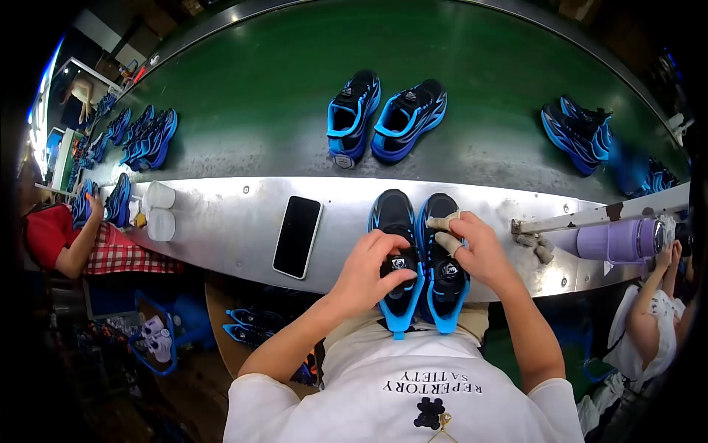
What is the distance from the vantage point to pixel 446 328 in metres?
0.299

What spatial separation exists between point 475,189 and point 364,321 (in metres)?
0.695

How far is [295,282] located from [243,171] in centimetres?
30.6

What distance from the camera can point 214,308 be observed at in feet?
2.155

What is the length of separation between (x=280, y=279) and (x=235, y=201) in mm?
215

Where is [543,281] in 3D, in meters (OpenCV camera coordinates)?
(0.409, 0.150, 0.373)

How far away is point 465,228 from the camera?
0.934 ft

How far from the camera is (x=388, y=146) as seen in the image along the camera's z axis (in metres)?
0.415

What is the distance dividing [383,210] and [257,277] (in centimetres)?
30.8

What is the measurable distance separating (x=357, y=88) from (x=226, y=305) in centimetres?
83.8

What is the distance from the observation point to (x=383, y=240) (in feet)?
0.947

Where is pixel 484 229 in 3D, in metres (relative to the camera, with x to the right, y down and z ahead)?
(0.161, 0.020, 0.266)

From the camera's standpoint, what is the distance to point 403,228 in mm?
363

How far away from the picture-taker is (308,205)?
0.442m

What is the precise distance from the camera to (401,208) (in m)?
0.381

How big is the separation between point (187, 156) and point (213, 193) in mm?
232

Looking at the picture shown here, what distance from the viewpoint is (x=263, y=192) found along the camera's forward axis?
477 millimetres

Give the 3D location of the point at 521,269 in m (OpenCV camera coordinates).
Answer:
(0.344, 0.117, 0.389)
